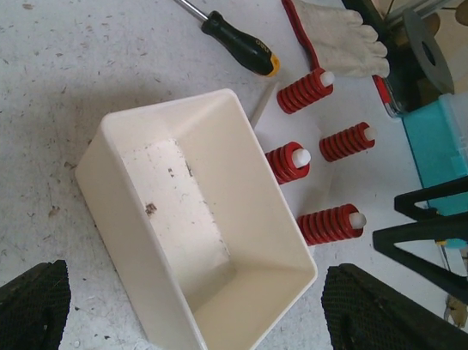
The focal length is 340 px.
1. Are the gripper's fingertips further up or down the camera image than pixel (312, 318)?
Up
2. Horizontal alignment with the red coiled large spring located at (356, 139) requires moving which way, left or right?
Right
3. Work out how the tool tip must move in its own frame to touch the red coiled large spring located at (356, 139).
170 mm to the right / 60 mm down / 272 mm forward
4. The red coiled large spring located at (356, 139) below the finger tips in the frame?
No
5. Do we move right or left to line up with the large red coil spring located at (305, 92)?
Right
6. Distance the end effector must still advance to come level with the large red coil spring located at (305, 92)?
285 mm
